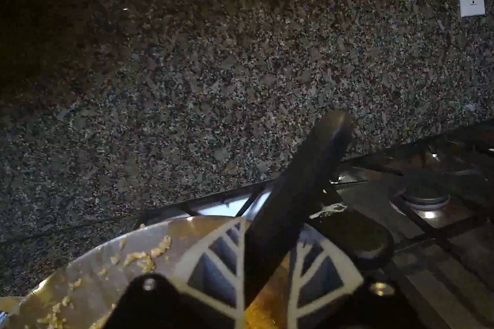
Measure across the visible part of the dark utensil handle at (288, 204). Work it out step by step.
Real size ≈ 1.7 cm
Opposite edges: (270, 194), (308, 216)
Size in pixels = √((308 - 270)² + (216 - 194)²) = 44 px
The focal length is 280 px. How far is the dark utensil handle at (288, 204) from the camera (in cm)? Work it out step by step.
Distance = focal length · real size / size in pixels = 280 · 1.7 / 44 = 10.8 cm
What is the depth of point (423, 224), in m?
0.318
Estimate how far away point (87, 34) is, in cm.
44.1
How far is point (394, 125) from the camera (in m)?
0.580
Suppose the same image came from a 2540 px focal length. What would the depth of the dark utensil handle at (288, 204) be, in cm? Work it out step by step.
Distance = focal length · real size / size in pixels = 2540 · 1.7 / 44 = 98.1 cm
